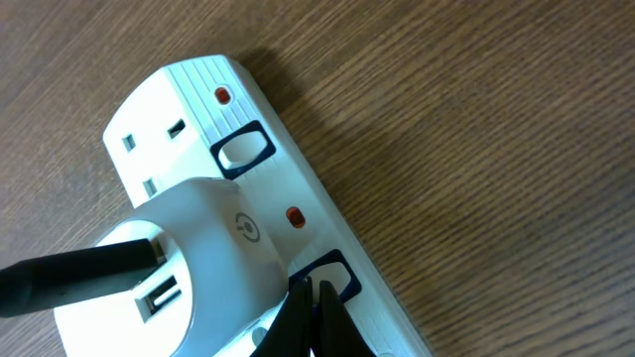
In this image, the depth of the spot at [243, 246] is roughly 3 in.
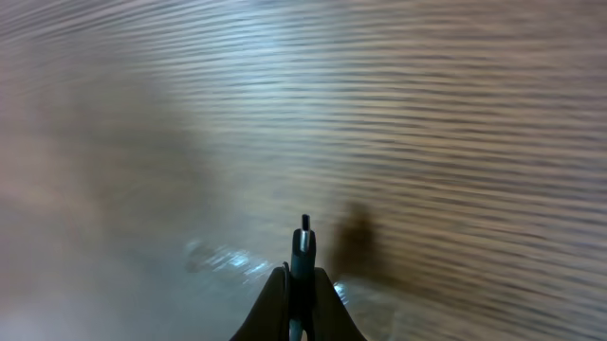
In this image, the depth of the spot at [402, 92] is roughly 3 in.
